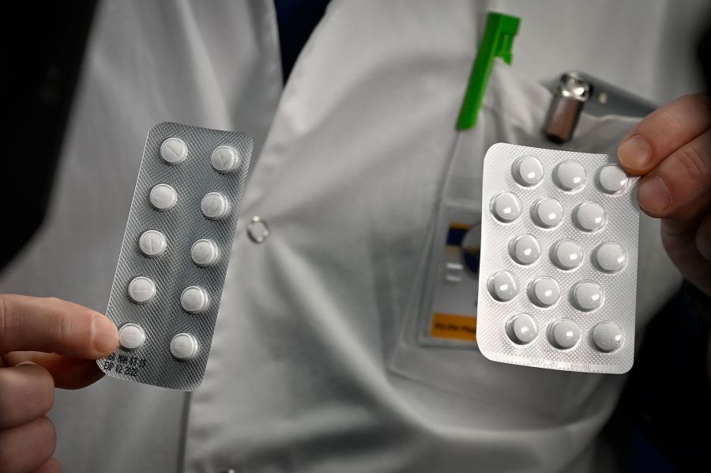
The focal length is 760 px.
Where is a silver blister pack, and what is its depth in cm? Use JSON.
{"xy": [176, 253], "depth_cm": 29.4}
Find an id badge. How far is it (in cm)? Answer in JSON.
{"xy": [453, 277], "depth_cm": 35.7}
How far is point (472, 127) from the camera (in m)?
0.371
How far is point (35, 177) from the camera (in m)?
0.349
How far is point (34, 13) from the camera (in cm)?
32.5
